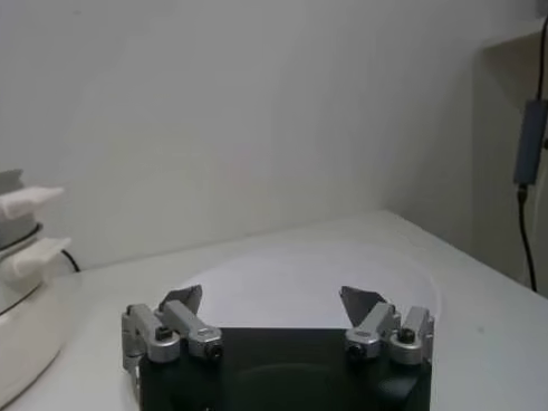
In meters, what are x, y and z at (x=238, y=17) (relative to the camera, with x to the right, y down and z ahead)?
(-0.064, -0.334, 0.646)

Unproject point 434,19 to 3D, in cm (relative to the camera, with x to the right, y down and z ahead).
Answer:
(29.7, -34.5, 69.2)

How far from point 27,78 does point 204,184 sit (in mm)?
371

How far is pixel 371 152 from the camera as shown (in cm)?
73.0

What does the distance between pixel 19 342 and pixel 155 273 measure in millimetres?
284

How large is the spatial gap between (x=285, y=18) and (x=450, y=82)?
0.341 meters

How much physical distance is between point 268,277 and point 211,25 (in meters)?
0.453

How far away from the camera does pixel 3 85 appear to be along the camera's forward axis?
0.634 metres

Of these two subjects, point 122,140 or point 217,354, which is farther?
point 122,140

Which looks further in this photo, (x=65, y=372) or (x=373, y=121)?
(x=373, y=121)

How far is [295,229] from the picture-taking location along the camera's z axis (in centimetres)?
72.7

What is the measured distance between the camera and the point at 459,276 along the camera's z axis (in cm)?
44.9

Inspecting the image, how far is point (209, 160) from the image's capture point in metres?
0.693

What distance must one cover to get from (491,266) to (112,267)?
80.3 centimetres

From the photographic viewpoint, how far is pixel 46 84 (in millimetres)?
638

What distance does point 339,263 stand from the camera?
0.522m

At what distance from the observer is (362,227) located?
675 millimetres

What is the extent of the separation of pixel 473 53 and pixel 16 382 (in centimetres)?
87.2

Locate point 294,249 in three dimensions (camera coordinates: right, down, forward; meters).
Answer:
(0.033, 0.074, 0.615)

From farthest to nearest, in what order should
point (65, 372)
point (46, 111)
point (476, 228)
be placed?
point (476, 228) → point (46, 111) → point (65, 372)

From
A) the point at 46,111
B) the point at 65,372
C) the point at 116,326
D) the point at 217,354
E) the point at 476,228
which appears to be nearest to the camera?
the point at 217,354

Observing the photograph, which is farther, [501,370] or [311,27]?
[311,27]

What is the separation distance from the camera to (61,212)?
0.685 metres
